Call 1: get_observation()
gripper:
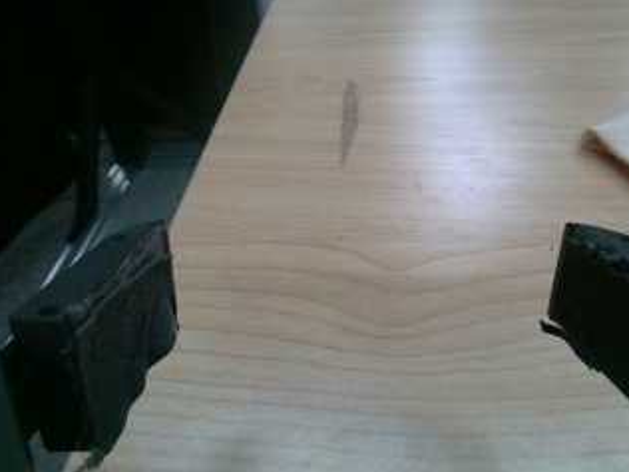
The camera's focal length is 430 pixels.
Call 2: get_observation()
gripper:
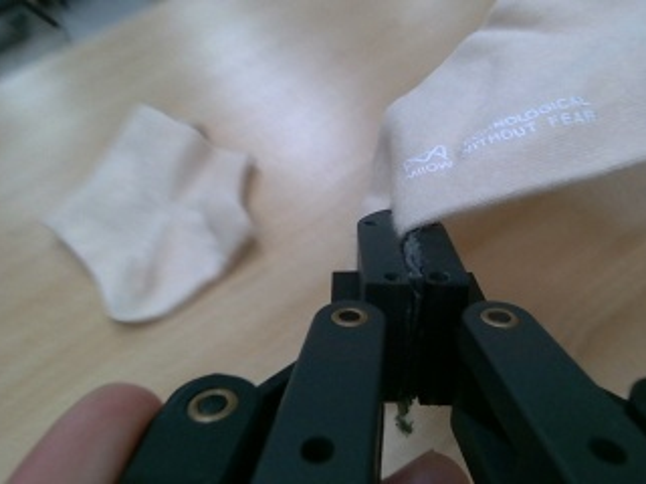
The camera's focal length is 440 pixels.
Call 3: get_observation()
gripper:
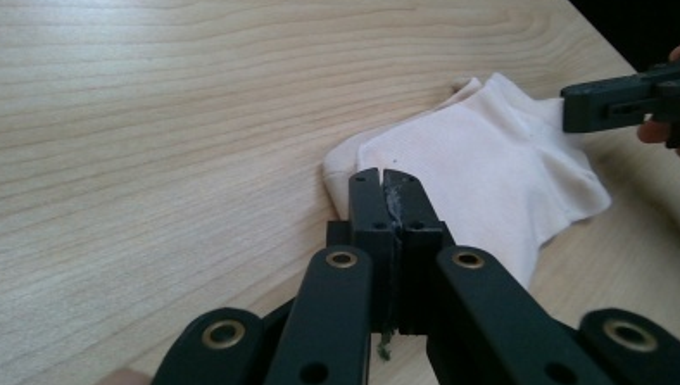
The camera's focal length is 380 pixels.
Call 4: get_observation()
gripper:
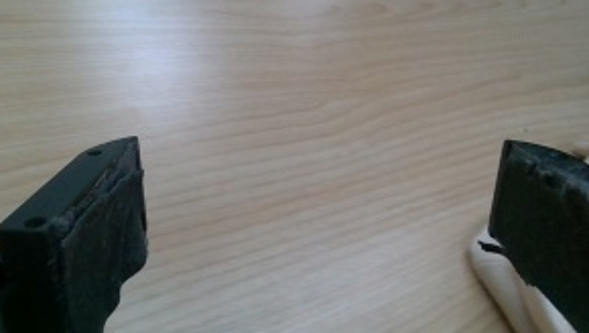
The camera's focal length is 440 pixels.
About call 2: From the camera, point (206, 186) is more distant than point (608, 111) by 0.131 metres.
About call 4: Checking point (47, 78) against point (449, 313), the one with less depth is point (449, 313).
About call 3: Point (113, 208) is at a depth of 0.105 metres.
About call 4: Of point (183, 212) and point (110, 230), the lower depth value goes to point (110, 230).
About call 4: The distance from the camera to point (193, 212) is 0.160 metres.
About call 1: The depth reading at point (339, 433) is 0.118 metres.
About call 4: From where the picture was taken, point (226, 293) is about 0.142 metres away.
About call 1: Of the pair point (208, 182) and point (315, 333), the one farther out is point (208, 182).
